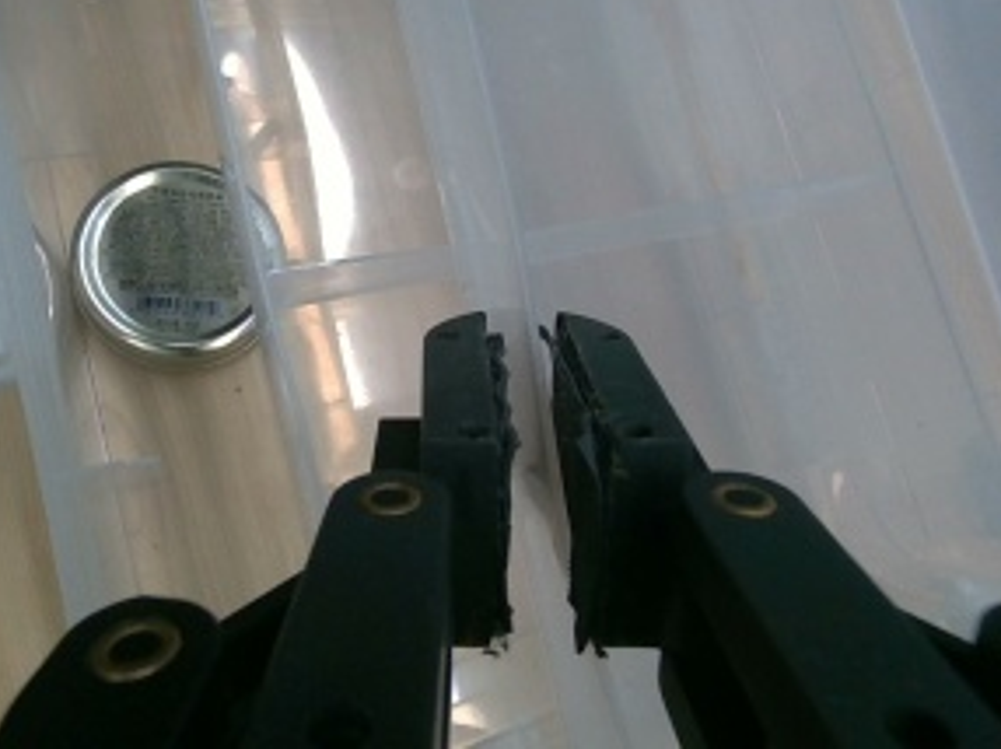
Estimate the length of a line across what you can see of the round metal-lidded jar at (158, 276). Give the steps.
Real size ≈ 6.8 cm
Edge pixels: (138, 168), (176, 367)
Apparent size = √((176 - 138)² + (367 - 168)²) = 203 px
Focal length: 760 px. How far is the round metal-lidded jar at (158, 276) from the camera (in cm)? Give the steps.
Distance from the camera = focal length · real size / apparent size = 760 · 6.8 / 203 = 25.5 cm
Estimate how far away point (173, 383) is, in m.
0.26
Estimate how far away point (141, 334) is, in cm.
23.9
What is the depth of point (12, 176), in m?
0.18
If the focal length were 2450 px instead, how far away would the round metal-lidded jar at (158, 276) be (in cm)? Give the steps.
Distance from the camera = focal length · real size / apparent size = 2450 · 6.8 / 203 = 82.1 cm
